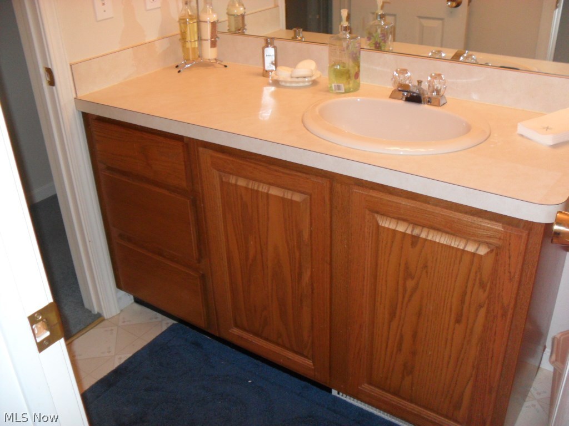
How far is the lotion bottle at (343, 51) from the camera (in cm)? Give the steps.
Edge pixels: (344, 9), (343, 93)
Real span ≈ 24.6 cm
Apparent span = √((344 - 343)² + (93 - 9)²) = 84 px
Focal length ≈ 570 px
Depth = focal length · real span / apparent span = 570 · 24.6 / 84 = 166.9 cm
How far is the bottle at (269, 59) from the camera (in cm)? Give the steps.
Edge pixels: (269, 37), (269, 77)
Real span ≈ 12.9 cm
Apparent span = 77 - 37 = 40 px
Depth = focal length · real span / apparent span = 570 · 12.9 / 40 = 183.8 cm
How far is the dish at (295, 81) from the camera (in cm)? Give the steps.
Edge pixels: (271, 79), (318, 77)
Real span ≈ 15.0 cm
Apparent span = √((318 - 271)² + (79 - 77)²) = 47 px
Depth = focal length · real span / apparent span = 570 · 15.0 / 47 = 181.9 cm
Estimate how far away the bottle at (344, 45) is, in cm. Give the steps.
Edge pixels: (345, 8), (343, 93)
Real span ≈ 24.6 cm
Apparent span = √((345 - 343)² + (93 - 8)²) = 85 px
Depth = focal length · real span / apparent span = 570 · 24.6 / 85 = 165.0 cm
